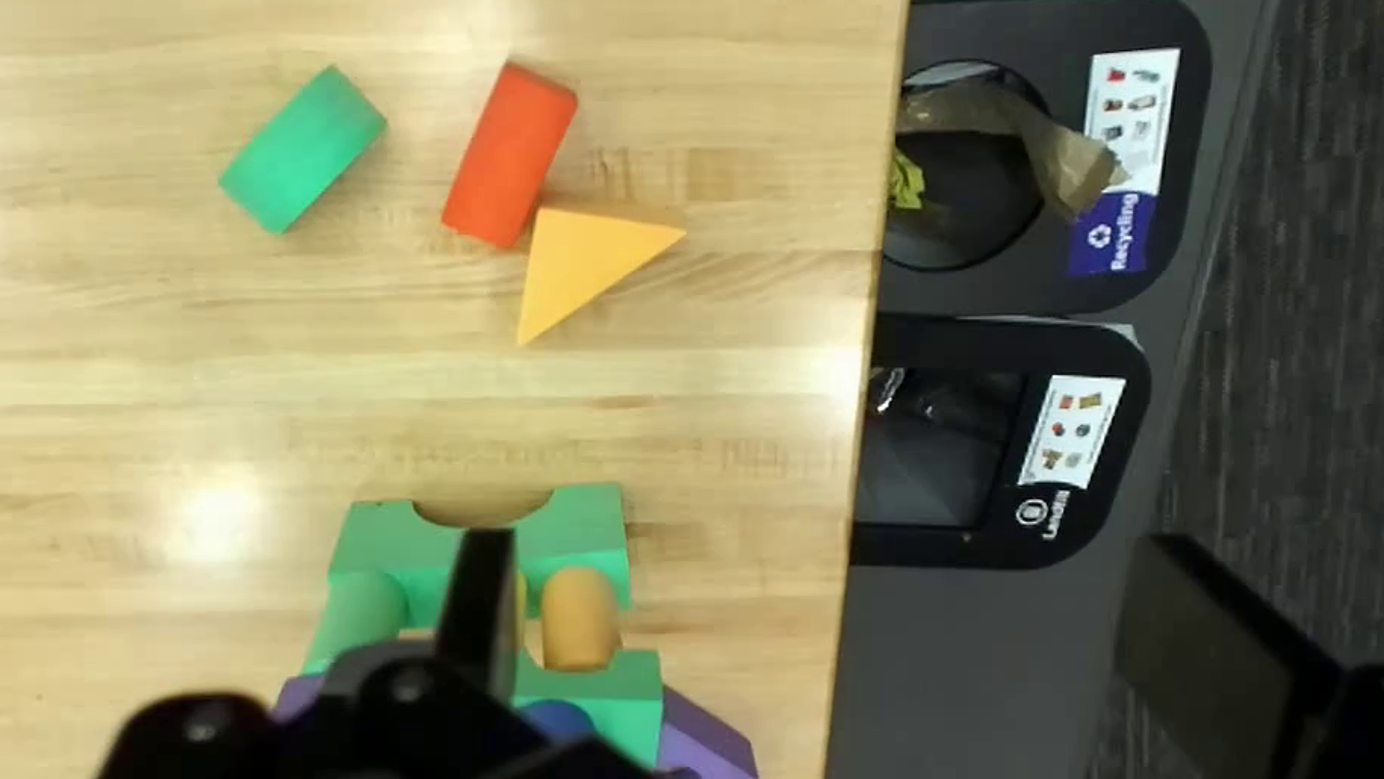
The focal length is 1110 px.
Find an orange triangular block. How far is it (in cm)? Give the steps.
Position in the image: (593, 245)
Edge pixels: (546, 205), (604, 290)
Apparent size = sqrt((604 - 546)^2 + (290 - 205)^2) = 103 px
True size: about 4.8 cm
Distance = focal length * true size / apparent size = 1110 * 4.8 / 103 = 51.7 cm
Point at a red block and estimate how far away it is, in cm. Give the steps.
Position in the image: (533, 106)
Edge pixels: (477, 236), (542, 78)
Apparent size = sqrt((542 - 477)^2 + (236 - 78)^2) = 171 px
True size: about 7.6 cm
Distance = focal length * true size / apparent size = 1110 * 7.6 / 171 = 49.3 cm
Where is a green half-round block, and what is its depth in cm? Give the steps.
Position in the image: (324, 129)
Edge pixels: (244, 208), (359, 93)
Apparent size = sqrt((359 - 244)^2 + (208 - 93)^2) = 163 px
True size: about 7.6 cm
Distance = focal length * true size / apparent size = 1110 * 7.6 / 163 = 51.8 cm
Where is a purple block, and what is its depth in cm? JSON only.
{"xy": [701, 744], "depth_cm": 65.3}
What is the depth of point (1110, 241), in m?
1.056
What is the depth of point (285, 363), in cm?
58.5
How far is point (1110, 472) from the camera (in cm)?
115.8
